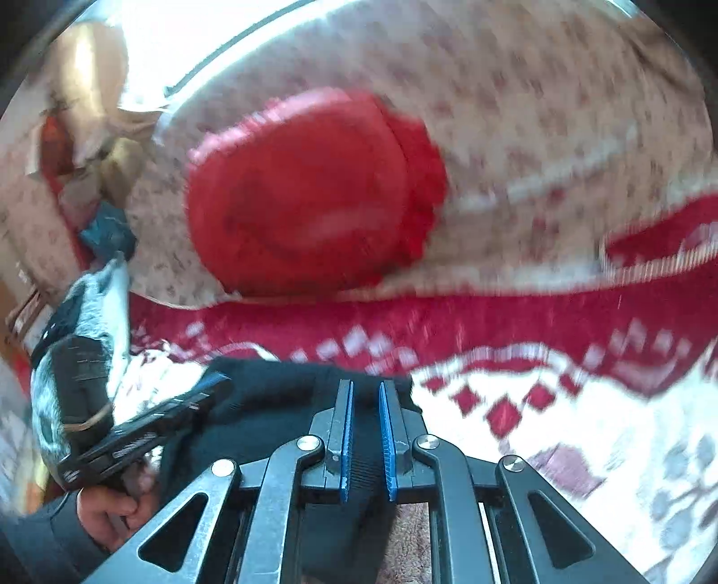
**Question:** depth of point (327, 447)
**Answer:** about 7.8 centimeters

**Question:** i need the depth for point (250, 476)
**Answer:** about 6.6 centimeters

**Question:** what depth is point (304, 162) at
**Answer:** about 29.2 centimeters

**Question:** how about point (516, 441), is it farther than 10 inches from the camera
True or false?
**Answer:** false

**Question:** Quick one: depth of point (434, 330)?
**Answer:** about 23.5 centimeters

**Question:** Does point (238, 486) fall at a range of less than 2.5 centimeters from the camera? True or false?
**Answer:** false

